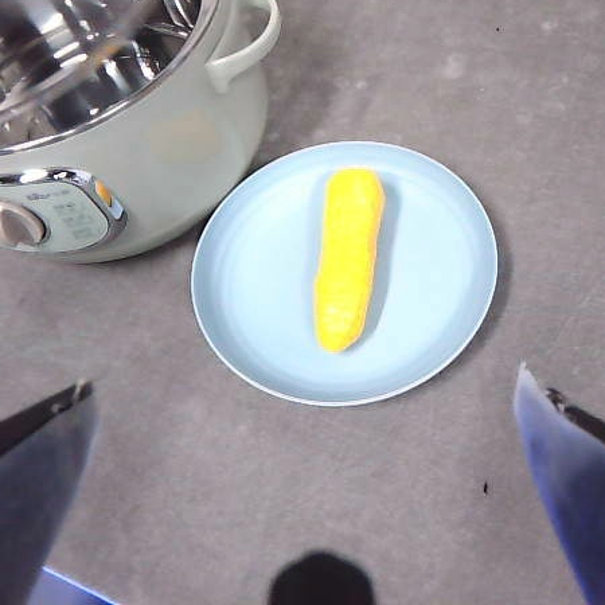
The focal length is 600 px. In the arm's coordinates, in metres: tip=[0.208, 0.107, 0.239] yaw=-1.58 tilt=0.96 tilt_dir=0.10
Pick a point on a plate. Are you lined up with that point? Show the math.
Plate: at (257, 249)
Going straight down, the gripper lands at: (370, 564)
Gap right in the image ≈ -0.069 m
Gap up in the image ≈ 0.202 m
Image right, in the arm's axes = (cos(yaw), sin(yaw)) = (cos(-1.58), sin(-1.58)) = (-0.009, -1.000)
Image up, in the arm's axes = (-sin(yaw), cos(yaw)) = (1.000, -0.009)
Move = gap right × image right + gap up × image up = -0.069 × (-0.009, -1.000) + 0.202 × (1.000, -0.009) = (0.203, 0.067) m
Goal = tip + move = (0.208, 0.107) + (0.203, 0.067) = (0.411, 0.174) m
Distance to move = √(0.203² + 0.067²) = 0.214 m
Lined up (within 0.02 m)? 0.214 ≥ 0.02, so no
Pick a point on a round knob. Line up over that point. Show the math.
Round knob: at (12, 222)
Going straight down, the gripper lands at: (370, 564)
Gap right in the image ≈ -0.203 m
Gap up in the image ≈ 0.180 m
Image right, in the arm's axes = (cos(yaw), sin(yaw)) = (cos(-1.58), sin(-1.58)) = (-0.009, -1.000)
Image up, in the arm's axes = (-sin(yaw), cos(yaw)) = (1.000, -0.009)
Move = gap right × image right + gap up × image up = -0.203 × (-0.009, -1.000) + 0.180 × (1.000, -0.009) = (0.182, 0.201) m
Goal = tip + move = (0.208, 0.107) + (0.182, 0.201) = (0.390, 0.308) m
Distance to move = √(0.182² + 0.201²) = 0.271 m
Already lined up (within 0.02 m)? 0.271 ≥ 0.02, so no
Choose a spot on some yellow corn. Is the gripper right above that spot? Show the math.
Yellow corn: at (352, 194)
Going straight down, the gripper lands at: (370, 564)
Gap right in the image ≈ 0.002 m
Gap up in the image ≈ 0.213 m
Image right, in the arm's axes = (cos(yaw), sin(yaw)) = (cos(-1.58), sin(-1.58)) = (-0.009, -1.000)
Image up, in the arm's axes = (-sin(yaw), cos(yaw)) = (1.000, -0.009)
Move = gap right × image right + gap up × image up = 0.002 × (-0.009, -1.000) + 0.213 × (1.000, -0.009) = (0.213, -0.004) m
Goal = tip + move = (0.208, 0.107) + (0.213, -0.004) = (0.421, 0.103) m
Distance to move = √(0.213² + (-0.004)²) = 0.213 m
Lined up (within 0.02 m)? 0.213 ≥ 0.02, so no
